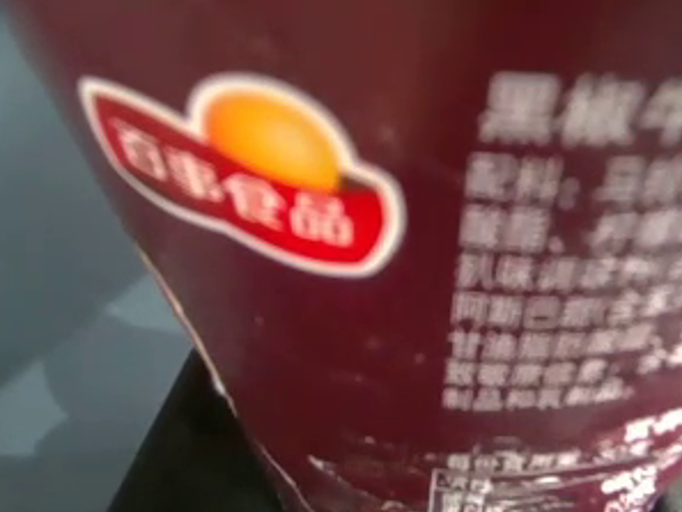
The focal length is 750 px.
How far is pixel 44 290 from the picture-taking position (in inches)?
9.77

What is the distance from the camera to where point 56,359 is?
233 mm

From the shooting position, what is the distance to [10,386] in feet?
0.741

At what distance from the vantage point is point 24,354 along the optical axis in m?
0.233

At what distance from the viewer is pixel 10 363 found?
9.08 inches

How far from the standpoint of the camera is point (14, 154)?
285 mm

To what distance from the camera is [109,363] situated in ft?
0.766

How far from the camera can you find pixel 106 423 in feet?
0.724

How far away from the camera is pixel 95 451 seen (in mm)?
216
